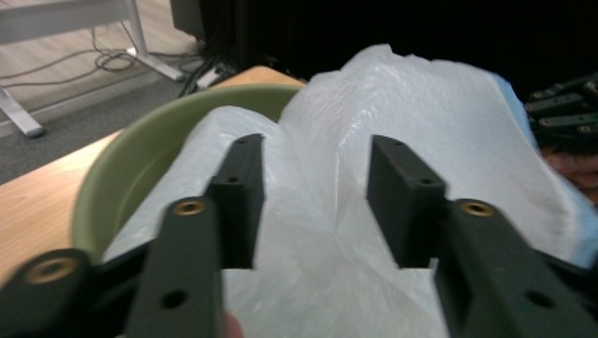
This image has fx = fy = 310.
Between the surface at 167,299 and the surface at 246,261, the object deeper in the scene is the surface at 246,261.
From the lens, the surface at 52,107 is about 149 cm away.
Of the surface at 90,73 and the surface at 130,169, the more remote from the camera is the surface at 90,73.
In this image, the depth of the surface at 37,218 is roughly 36 cm.
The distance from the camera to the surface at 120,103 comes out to 159 cm.
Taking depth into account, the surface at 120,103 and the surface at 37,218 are 144 cm apart.
